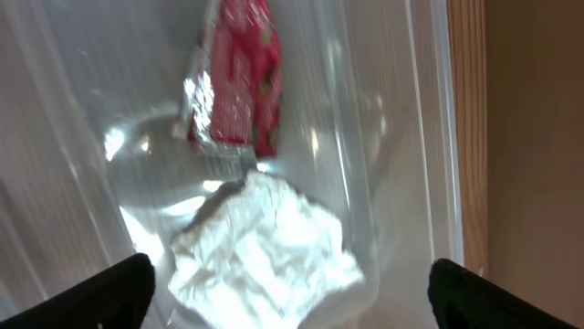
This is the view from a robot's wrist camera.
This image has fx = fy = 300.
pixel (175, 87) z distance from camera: 192 mm
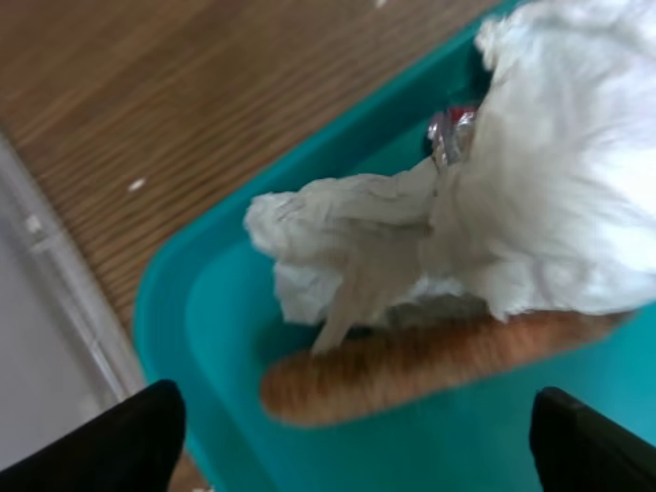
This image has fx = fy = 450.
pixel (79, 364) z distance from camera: 203 mm
